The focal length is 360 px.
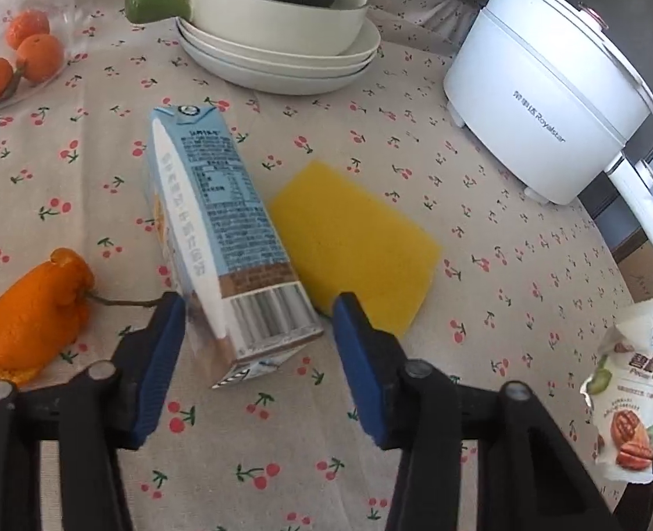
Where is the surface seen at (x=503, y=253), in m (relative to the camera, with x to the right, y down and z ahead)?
(0.139, -0.005, 0.256)

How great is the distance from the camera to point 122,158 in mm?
171

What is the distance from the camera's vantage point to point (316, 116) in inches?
9.87

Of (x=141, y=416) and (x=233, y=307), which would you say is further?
(x=233, y=307)

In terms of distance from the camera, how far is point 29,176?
14.0 centimetres

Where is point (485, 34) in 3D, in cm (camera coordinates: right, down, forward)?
(17.2, -21.6, 27.7)

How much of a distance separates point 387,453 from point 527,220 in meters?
0.253

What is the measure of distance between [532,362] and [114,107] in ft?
1.083

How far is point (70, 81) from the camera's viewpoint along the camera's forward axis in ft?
0.584

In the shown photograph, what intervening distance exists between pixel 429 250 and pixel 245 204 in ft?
0.317

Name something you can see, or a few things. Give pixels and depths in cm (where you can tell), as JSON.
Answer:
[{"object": "yellow sponge", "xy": [352, 248], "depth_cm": 16.4}, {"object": "nut snack packet", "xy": [646, 388]}, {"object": "white electric pot", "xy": [547, 102], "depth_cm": 25.3}, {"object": "table", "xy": [477, 341], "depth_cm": 20.1}, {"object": "light blue drink carton", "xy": [216, 230], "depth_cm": 11.5}]

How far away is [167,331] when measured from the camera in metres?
0.092

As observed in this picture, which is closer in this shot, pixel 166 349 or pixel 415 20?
pixel 166 349

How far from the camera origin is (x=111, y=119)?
0.592ft

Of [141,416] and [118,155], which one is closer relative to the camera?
[141,416]

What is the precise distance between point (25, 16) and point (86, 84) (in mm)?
104

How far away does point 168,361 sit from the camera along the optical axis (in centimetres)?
9.0

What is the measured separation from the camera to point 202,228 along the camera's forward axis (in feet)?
0.371
